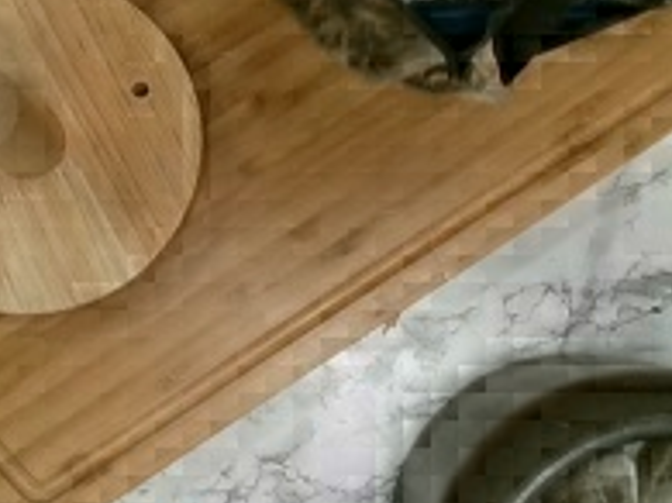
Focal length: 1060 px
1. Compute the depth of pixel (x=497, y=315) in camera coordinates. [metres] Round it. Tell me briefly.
Pixel (x=497, y=315) lies at roughly 0.47 metres from the camera.
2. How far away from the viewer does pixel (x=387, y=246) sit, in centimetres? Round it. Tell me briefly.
Pixel (x=387, y=246) has a depth from the camera of 46 centimetres.
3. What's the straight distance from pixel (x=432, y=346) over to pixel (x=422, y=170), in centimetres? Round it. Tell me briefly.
The distance from pixel (x=432, y=346) to pixel (x=422, y=170) is 8 centimetres.
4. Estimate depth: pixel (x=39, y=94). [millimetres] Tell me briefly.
Measured from the camera, pixel (x=39, y=94) is 435 millimetres away.
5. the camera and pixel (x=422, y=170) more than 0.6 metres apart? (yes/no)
No.
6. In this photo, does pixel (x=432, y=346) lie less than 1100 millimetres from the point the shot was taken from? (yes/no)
Yes.
